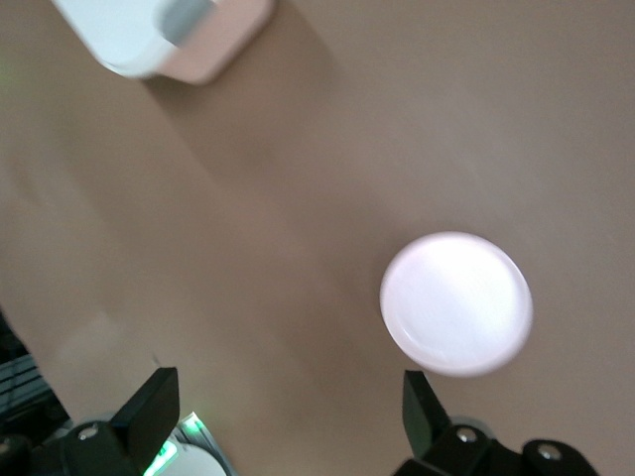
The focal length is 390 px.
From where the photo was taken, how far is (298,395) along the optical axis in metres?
0.599

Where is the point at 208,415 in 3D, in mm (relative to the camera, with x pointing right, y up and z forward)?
(-190, -300, 653)

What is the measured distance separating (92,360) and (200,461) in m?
0.283

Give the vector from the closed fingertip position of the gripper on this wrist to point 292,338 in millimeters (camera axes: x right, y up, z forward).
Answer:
(-32, -93, 428)

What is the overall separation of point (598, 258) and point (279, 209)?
1.381 feet

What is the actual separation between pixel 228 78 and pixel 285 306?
0.358 metres

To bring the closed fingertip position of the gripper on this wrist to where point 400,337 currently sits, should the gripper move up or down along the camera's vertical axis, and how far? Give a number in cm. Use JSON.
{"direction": "down", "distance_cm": 7.6}

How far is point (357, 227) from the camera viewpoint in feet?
1.786

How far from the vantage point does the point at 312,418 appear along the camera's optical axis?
0.596m

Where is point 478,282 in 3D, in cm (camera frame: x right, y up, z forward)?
(20.7, -5.5, 49.8)

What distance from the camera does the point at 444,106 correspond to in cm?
49.5

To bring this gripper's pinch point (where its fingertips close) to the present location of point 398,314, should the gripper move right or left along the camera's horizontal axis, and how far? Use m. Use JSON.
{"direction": "right", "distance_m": 0.120}

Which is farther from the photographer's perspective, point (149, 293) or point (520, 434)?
point (149, 293)

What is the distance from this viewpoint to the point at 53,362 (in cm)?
74.8

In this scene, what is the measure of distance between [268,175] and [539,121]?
0.366 m

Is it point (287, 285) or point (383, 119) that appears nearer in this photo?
point (383, 119)

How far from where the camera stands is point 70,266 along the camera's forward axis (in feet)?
2.325

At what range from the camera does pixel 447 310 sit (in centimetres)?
51.5

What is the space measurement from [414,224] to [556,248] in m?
0.175

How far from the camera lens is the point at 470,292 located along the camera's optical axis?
0.503 metres

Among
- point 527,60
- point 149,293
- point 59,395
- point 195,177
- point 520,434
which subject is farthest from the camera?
point 59,395

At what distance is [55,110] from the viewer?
68.2cm

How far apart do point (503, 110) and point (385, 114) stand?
14.7 cm

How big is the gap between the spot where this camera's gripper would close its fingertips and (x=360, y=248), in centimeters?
39.1

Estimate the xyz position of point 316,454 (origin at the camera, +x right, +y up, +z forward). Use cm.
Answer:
(-0.6, -33.9, 60.1)

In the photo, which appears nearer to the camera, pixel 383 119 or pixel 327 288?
pixel 383 119

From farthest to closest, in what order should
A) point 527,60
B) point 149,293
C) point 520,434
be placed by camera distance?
point 149,293, point 520,434, point 527,60
